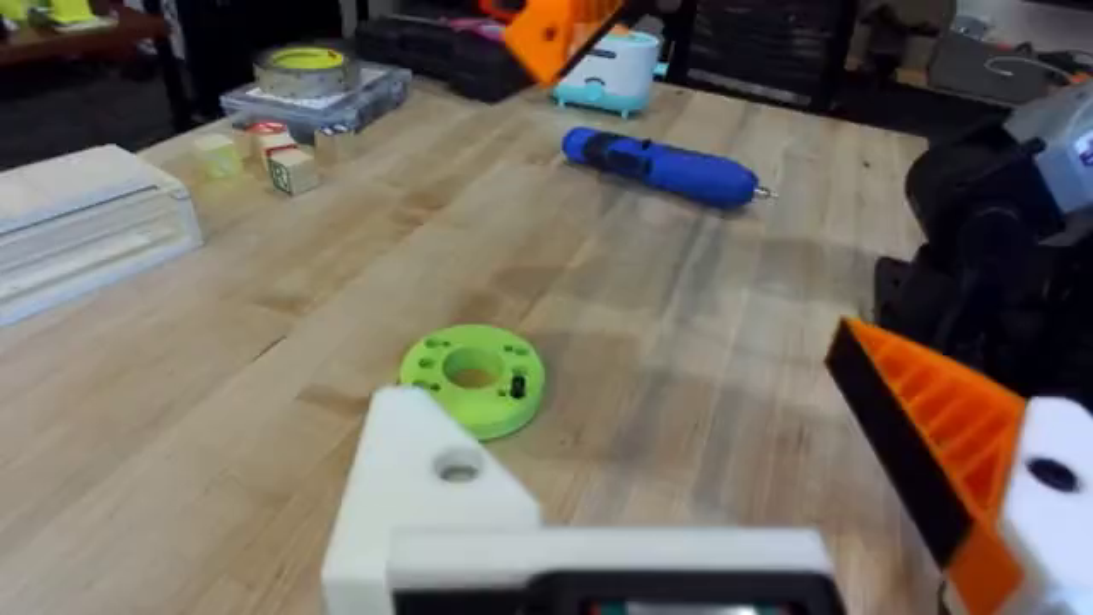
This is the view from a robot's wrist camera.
Q1. Is the screwdriver small enough across to fit a 6.6 centimetres opening? (yes/no)
Answer n/a if you can't see it.
A1. Yes

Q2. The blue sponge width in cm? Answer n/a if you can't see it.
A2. n/a

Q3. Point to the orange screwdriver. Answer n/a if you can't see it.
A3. n/a

